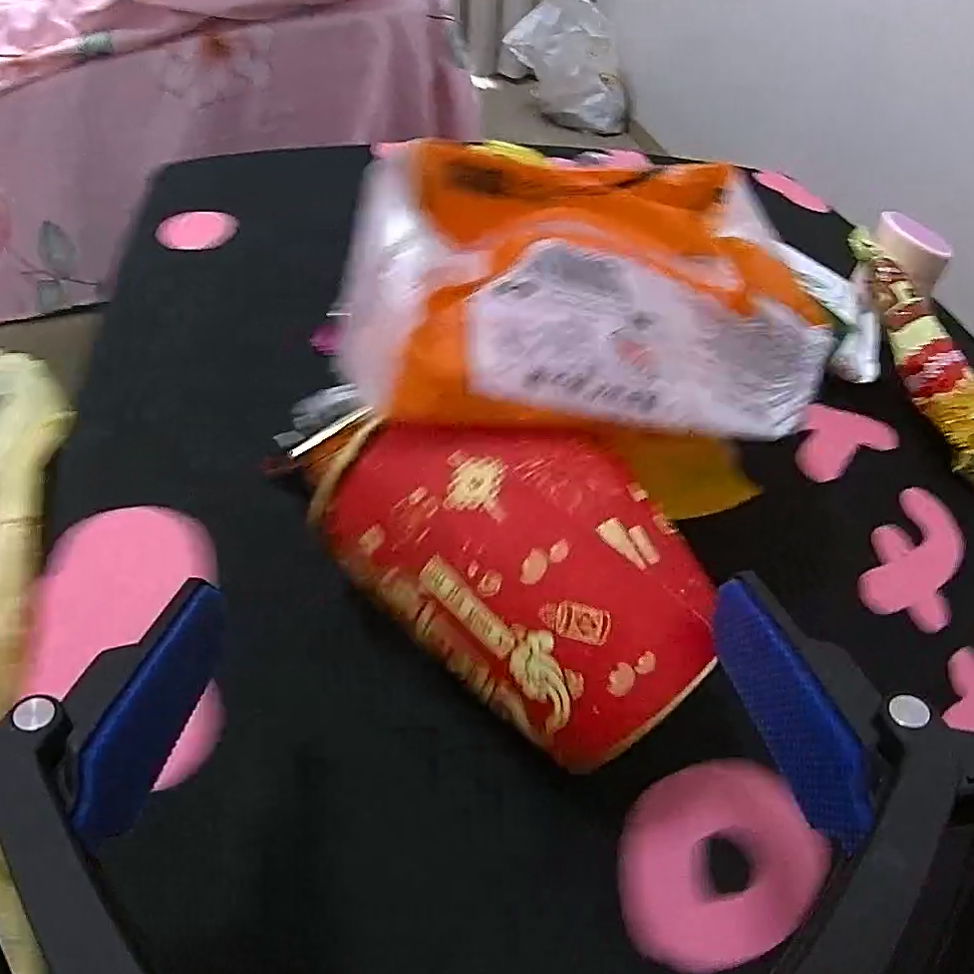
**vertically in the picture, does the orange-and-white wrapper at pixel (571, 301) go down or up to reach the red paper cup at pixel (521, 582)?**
Down

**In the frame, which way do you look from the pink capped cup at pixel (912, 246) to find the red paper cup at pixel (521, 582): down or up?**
Down

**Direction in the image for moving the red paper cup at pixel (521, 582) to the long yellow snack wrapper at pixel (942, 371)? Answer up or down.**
Up

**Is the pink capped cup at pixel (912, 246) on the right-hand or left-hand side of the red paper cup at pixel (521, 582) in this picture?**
Right

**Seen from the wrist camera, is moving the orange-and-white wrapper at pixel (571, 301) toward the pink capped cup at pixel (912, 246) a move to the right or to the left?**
Right

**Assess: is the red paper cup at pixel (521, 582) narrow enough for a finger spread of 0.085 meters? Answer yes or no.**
Yes

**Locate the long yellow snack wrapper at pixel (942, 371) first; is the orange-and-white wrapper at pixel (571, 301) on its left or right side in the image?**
Left

